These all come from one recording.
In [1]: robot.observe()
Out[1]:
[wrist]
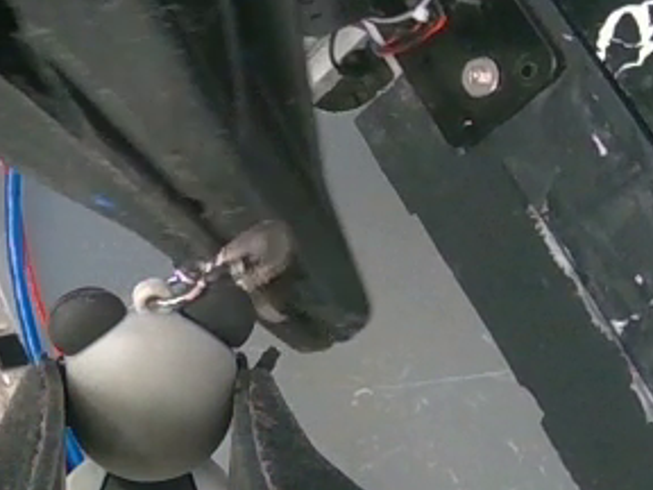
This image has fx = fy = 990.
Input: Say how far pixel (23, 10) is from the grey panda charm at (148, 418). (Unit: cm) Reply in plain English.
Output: The distance of pixel (23, 10) from the grey panda charm at (148, 418) is about 6.1 cm.
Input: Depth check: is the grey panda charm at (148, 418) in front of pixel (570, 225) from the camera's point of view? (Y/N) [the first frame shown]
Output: Y
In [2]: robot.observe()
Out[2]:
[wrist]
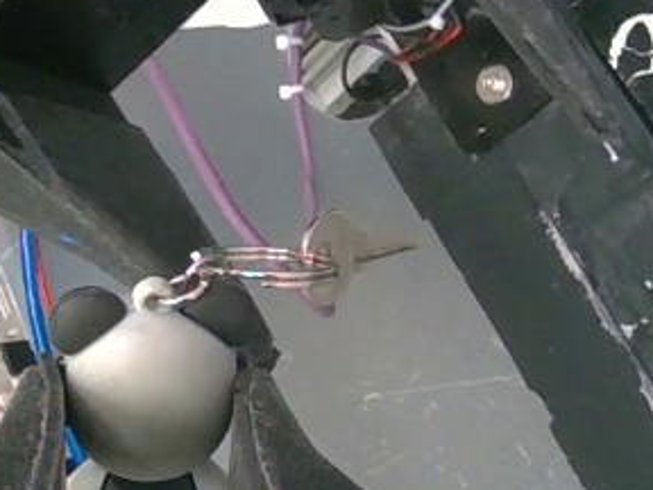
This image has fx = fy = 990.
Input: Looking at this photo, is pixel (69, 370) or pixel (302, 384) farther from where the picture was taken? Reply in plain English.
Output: Looking at pixel (69, 370) and pixel (302, 384), the one further back is pixel (302, 384).
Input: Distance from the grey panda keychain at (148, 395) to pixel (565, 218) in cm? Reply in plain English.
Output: Pixel (565, 218) and the grey panda keychain at (148, 395) are 40.0 cm apart.
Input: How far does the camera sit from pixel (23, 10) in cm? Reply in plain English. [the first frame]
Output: From where the picture was taken, pixel (23, 10) is about 13.7 cm away.
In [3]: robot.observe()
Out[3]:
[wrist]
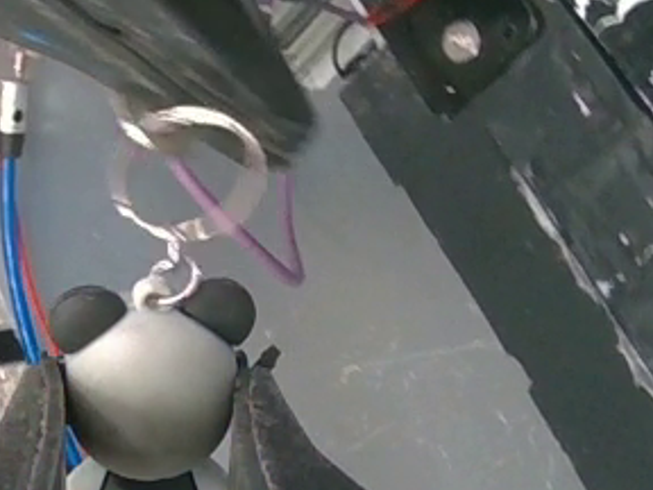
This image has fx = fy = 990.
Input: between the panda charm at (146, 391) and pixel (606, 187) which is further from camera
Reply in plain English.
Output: Between the panda charm at (146, 391) and pixel (606, 187), the one lying at greater depth is pixel (606, 187).
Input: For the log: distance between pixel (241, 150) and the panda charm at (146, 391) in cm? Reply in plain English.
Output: The direct distance between pixel (241, 150) and the panda charm at (146, 391) works out to 6.1 cm.
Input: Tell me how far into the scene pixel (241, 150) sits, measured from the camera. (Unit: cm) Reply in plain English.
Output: In this image, the depth of pixel (241, 150) is roughly 17.8 cm.
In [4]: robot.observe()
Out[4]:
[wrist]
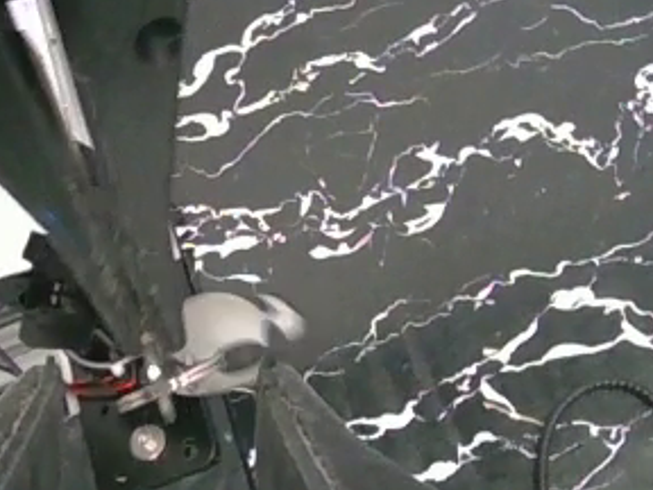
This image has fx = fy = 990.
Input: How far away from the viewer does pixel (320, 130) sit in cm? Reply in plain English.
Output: Pixel (320, 130) is at a depth of 60.0 cm.
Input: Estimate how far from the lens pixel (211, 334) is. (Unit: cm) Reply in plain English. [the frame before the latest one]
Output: From where the picture was taken, pixel (211, 334) is about 13.7 cm away.
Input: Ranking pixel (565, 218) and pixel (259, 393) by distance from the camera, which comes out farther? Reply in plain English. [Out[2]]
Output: Between pixel (259, 393) and pixel (565, 218), the one that lies farther from the camera is pixel (565, 218).
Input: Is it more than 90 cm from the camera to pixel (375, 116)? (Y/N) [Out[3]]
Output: N
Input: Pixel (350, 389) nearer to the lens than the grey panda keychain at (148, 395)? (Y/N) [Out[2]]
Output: N
